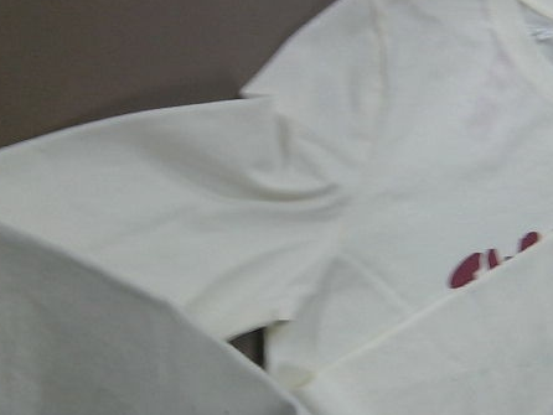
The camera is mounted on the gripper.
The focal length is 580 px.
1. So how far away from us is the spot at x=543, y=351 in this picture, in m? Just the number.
0.409
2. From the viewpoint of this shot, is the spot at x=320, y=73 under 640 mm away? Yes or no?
yes
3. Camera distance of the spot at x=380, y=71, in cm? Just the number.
37.2
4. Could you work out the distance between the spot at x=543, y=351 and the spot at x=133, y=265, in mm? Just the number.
296
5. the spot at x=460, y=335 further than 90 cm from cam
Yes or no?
no
